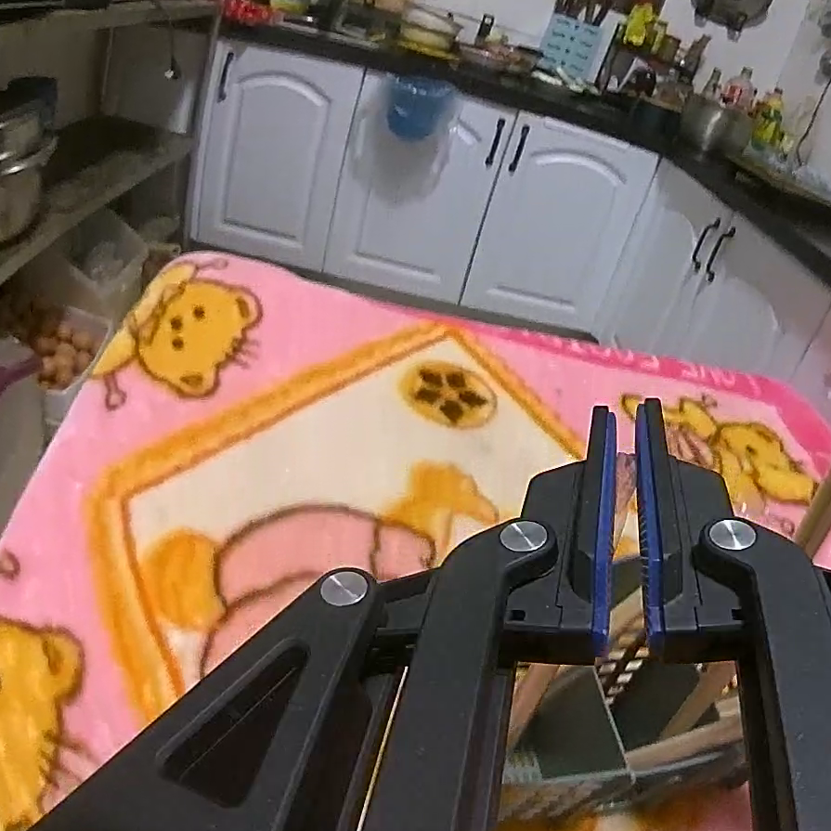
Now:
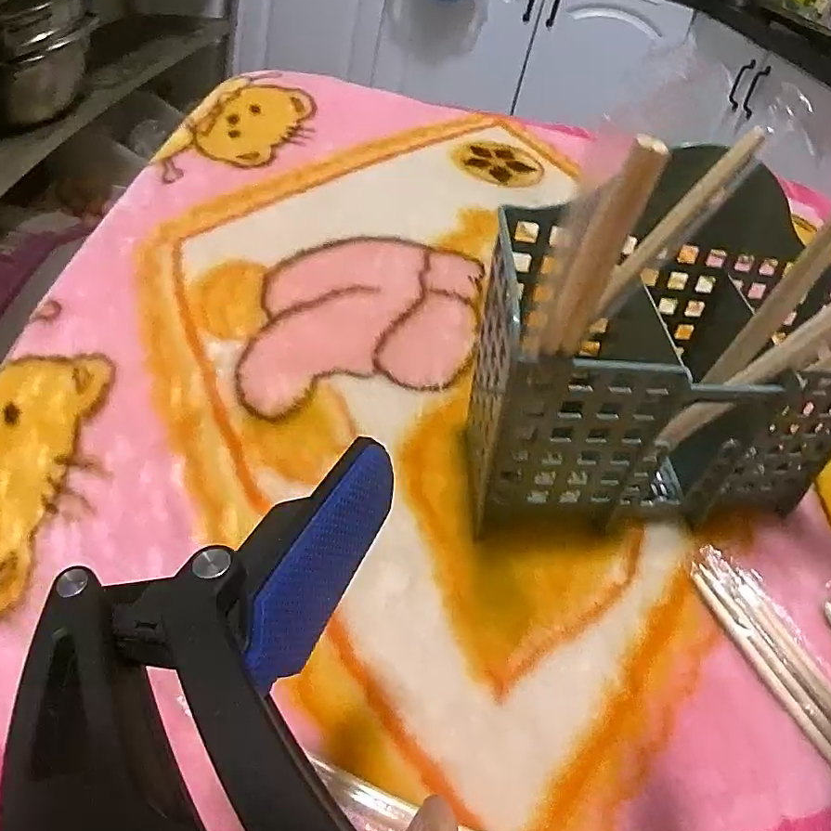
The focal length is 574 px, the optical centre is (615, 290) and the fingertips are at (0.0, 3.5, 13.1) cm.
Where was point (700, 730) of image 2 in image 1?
out of view
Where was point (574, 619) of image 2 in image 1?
out of view
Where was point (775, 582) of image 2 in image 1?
out of view
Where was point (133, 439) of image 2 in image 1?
[113, 729]
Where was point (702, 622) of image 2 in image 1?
out of view
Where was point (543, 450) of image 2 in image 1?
[503, 789]
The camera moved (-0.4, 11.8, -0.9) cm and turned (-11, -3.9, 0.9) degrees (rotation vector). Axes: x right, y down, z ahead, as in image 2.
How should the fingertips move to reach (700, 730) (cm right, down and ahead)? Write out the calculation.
In image 1: out of view, so can't triangulate
Depth ≈ 18.0 cm
Right of the camera ≈ 3.4 cm
Down from the camera ≈ 17.8 cm
Offset = (right, down, depth) − fingertips = (3.4, 17.8, 18.0) − (0.0, 3.5, 13.1) = (3.4, 14.3, 4.9) cm
Between the fingers? no
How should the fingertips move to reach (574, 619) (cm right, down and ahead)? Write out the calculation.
In image 1: out of view, so can't triangulate
Depth ≈ 21.0 cm
Right of the camera ≈ -1.7 cm
Down from the camera ≈ 13.7 cm
Offset = (right, down, depth) − fingertips = (-1.7, 13.7, 21.0) − (0.0, 3.5, 13.1) = (-1.7, 10.2, 7.9) cm
Between the fingers? no
